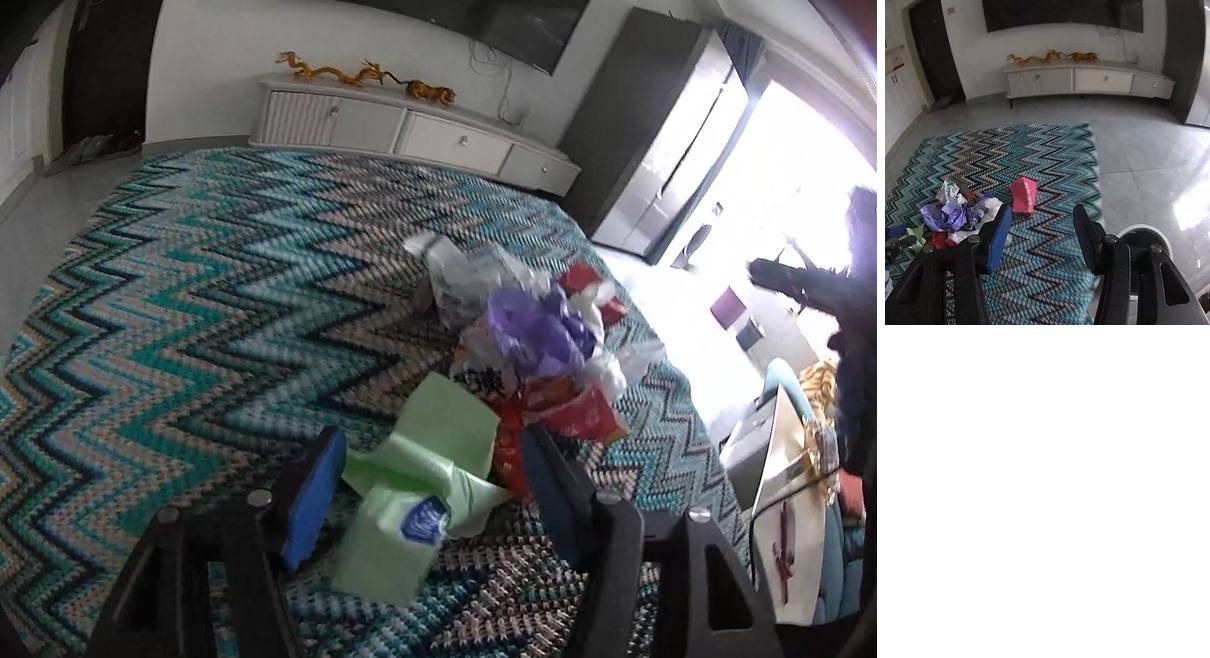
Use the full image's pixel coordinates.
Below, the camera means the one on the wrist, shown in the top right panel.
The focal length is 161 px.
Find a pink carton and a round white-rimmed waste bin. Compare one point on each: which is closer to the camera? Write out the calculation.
Pink carton: pixel (1024, 197), depth ≈ 26.9 cm
Round white-rimmed waste bin: pixel (1159, 236), depth ≈ 39.0 cm
Compare the depths: 26.9 < 39.0
Closer: pink carton
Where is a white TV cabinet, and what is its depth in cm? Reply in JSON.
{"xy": [1086, 80], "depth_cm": 129.1}
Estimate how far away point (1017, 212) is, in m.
0.255
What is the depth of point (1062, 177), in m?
0.324
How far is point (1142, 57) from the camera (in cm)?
120.7
